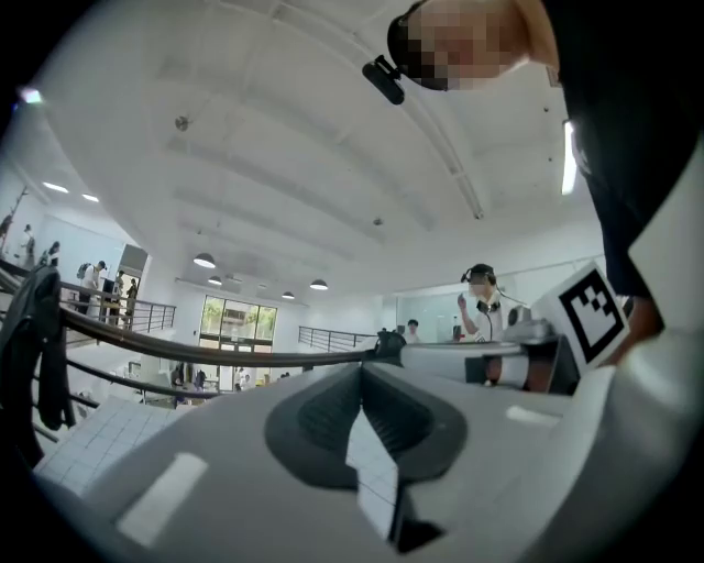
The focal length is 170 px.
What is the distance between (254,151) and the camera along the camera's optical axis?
1893 millimetres

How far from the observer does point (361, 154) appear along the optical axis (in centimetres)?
209.4

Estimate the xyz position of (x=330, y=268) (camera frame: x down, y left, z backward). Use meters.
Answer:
(-0.455, 0.846, -5.570)

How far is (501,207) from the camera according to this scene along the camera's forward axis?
8.174ft

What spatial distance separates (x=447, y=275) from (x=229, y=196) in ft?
15.499

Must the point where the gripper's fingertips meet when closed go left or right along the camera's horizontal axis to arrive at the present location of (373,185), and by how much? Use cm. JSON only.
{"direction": "right", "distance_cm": 29.5}

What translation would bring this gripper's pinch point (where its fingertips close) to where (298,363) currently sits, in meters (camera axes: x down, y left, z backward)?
(0.396, 0.323, -0.733)

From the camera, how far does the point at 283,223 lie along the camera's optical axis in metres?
3.593

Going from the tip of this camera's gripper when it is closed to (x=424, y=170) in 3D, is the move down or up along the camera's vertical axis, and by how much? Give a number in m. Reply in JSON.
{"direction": "up", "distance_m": 1.809}

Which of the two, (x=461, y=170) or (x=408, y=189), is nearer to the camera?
(x=461, y=170)

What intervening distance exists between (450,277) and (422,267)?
0.660 metres

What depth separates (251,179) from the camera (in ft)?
7.780

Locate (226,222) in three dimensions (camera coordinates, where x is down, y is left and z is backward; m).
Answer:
(-1.420, 3.073, -3.252)

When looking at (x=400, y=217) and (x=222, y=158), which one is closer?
(x=222, y=158)

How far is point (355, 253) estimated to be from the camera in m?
4.895

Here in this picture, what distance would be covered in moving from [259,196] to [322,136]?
1.734m

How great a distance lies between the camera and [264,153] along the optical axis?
77.39 inches

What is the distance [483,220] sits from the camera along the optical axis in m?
2.812

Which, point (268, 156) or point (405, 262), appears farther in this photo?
point (405, 262)

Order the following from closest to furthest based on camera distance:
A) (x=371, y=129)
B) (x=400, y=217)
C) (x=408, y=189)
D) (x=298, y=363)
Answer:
(x=298, y=363)
(x=371, y=129)
(x=408, y=189)
(x=400, y=217)

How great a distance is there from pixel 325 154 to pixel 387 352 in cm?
265.0

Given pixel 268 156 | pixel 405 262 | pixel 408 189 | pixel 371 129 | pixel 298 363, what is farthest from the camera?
pixel 405 262

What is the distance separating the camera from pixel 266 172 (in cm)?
229.6

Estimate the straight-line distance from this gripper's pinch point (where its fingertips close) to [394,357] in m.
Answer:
1.135

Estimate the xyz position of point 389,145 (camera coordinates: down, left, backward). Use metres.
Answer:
(-1.897, -0.475, -1.905)

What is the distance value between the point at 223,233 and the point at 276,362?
14.329 ft

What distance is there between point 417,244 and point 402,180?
1666 millimetres
